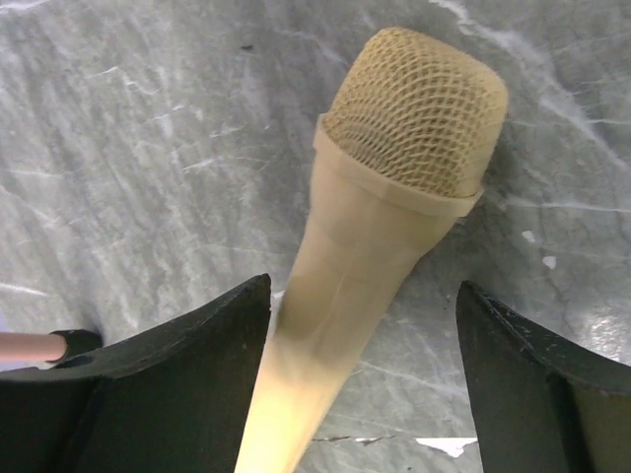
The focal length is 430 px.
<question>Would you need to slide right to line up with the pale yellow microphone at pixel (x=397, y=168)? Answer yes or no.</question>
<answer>Yes.</answer>
